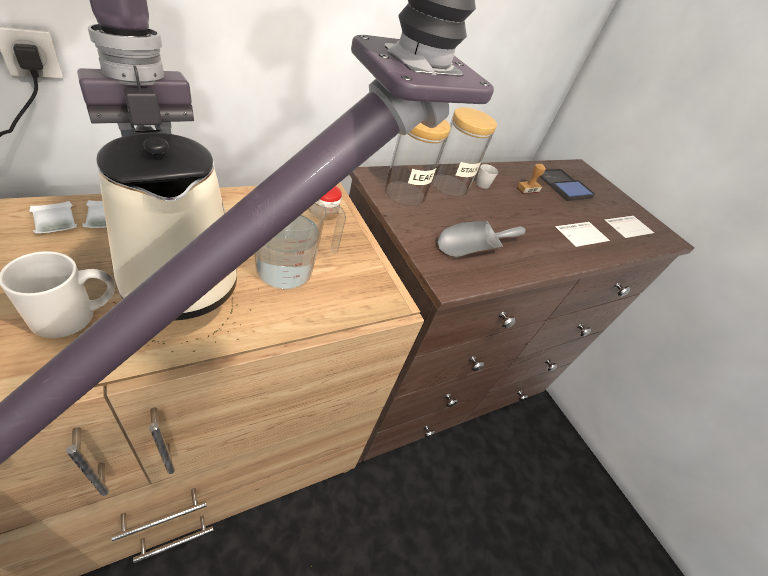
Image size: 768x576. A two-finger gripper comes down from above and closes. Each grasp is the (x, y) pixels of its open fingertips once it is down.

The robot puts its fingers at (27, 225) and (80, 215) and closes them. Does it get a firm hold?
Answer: Yes

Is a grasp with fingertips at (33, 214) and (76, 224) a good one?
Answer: No

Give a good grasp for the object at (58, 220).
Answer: [[28, 224], [79, 215]]

